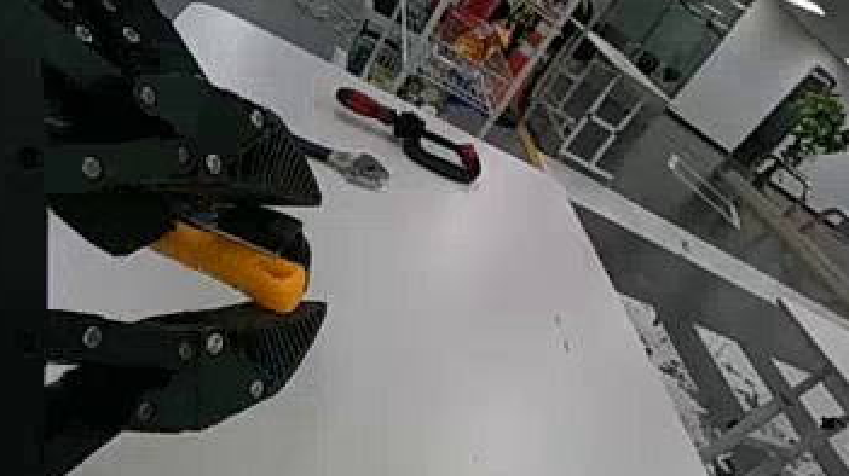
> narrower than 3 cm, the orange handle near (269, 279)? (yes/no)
Yes.
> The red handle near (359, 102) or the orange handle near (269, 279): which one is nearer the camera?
The orange handle is nearer the lens.
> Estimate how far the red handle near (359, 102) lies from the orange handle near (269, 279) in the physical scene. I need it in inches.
I'd say 19.9 in.
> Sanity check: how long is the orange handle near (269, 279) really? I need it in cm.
I'd guess 4.6 cm.
